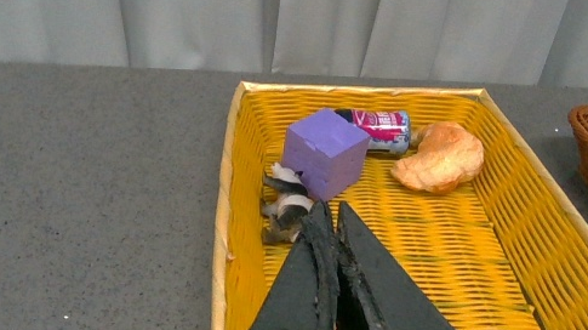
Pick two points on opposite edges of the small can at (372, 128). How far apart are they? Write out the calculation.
True size ≈ 3.9 cm
Edge pixels: (372, 150), (373, 112)
Apparent size = sqrt((373 - 372)^2 + (150 - 112)^2) = 38 px
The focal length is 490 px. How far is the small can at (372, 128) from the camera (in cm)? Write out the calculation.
Depth = focal length * true size / apparent size = 490 * 3.9 / 38 = 50.3 cm
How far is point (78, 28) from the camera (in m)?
0.62
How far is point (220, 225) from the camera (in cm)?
34.7
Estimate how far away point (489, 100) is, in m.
0.53
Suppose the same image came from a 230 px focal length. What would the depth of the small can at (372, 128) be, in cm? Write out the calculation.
Depth = focal length * true size / apparent size = 230 * 3.9 / 38 = 23.6 cm
